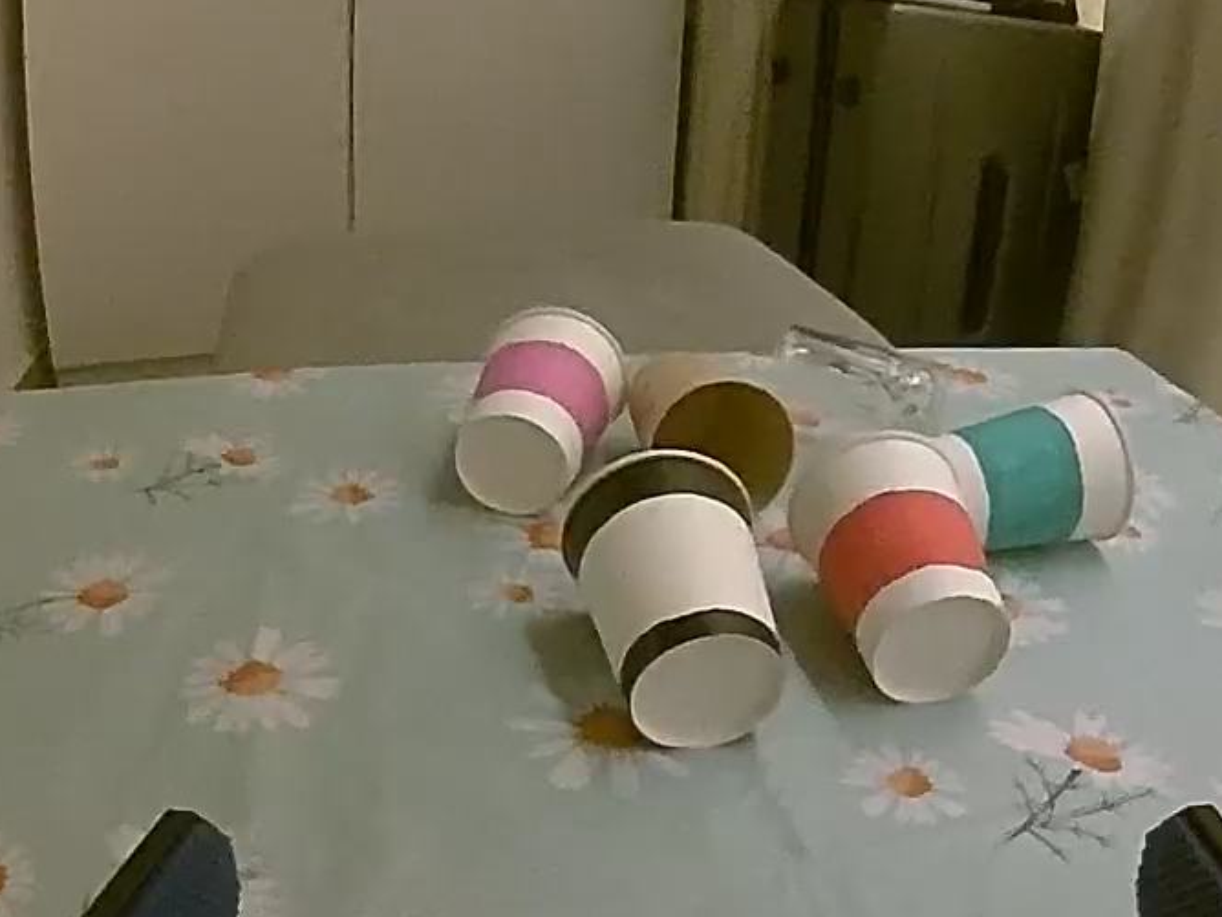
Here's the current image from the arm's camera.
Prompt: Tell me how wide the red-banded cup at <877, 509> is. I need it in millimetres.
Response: 61 millimetres

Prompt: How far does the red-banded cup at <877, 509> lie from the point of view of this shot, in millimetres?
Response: 421 millimetres

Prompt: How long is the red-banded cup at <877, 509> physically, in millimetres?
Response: 107 millimetres

